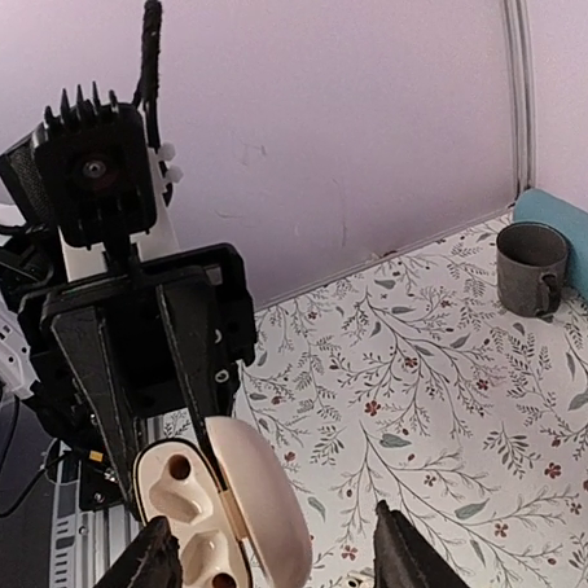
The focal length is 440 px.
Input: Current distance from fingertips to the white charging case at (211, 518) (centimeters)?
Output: The fingertips are 2.2 centimeters from the white charging case at (211, 518).
